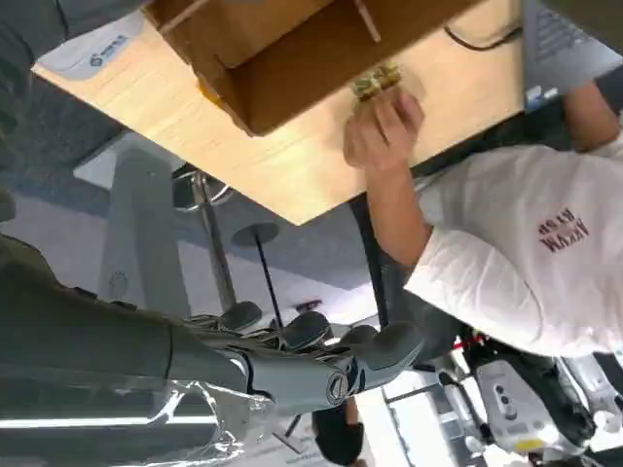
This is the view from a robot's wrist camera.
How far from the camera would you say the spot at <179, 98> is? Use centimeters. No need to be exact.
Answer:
It's 41 cm away.
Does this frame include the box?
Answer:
yes
